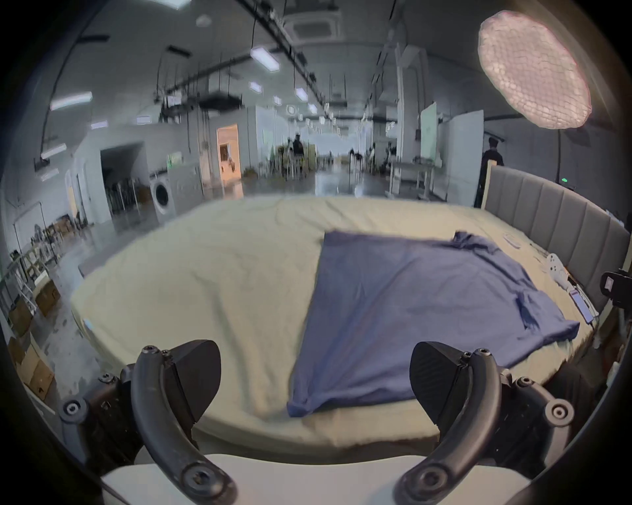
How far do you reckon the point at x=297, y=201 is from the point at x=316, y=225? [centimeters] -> 39.8
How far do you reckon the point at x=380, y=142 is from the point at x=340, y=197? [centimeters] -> 699.0
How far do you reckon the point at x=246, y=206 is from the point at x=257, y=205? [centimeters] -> 6.2
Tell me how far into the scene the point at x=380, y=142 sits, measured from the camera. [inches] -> 246.1
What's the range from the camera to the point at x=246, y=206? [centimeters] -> 92.2
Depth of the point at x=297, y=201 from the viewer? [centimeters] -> 97.3
